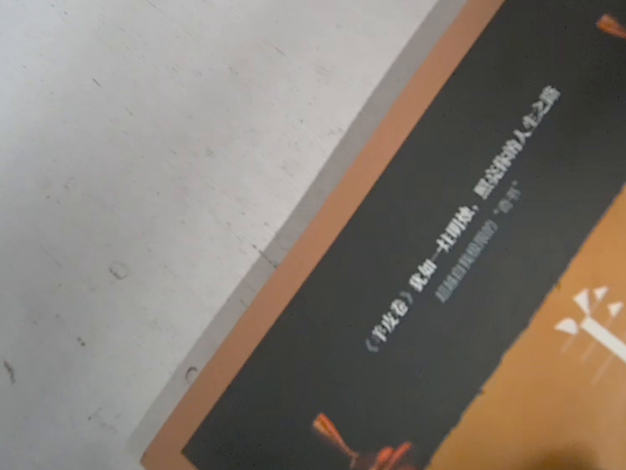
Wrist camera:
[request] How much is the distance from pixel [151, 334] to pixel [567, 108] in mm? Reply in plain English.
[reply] Around 110 mm, point to point.
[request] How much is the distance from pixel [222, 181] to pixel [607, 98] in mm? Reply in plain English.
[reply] Around 91 mm, point to point.
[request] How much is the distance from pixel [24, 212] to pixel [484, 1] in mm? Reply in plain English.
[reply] Around 131 mm, point to point.
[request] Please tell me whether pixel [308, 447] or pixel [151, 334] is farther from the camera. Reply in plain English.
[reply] That would be pixel [151, 334].
